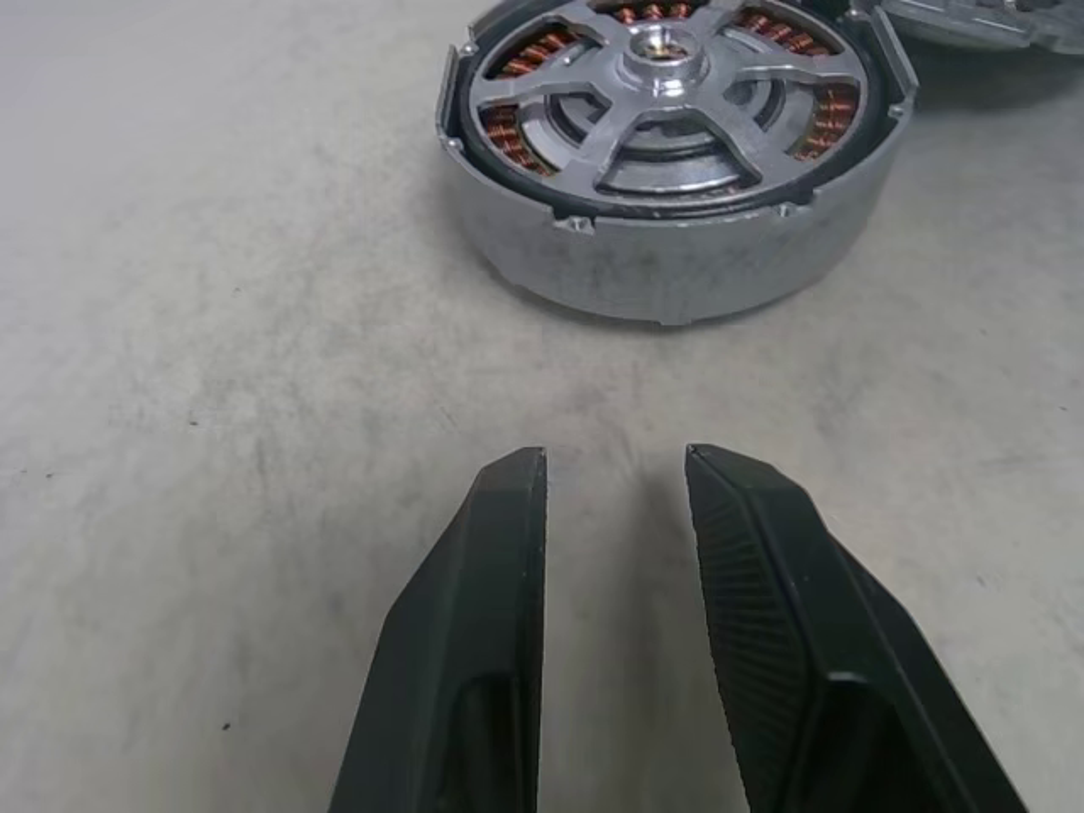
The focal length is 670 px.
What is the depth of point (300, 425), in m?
0.12
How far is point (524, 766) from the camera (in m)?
0.06
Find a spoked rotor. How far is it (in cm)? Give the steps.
Location: (668, 77)
Edges: (454, 162), (891, 162)
Apparent span = 891 - 454 = 437 px
Real span ≈ 6.8 cm
Distance from the camera = focal length · real span / apparent span = 670 · 6.8 / 437 = 10.4 cm
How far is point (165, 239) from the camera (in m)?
0.15
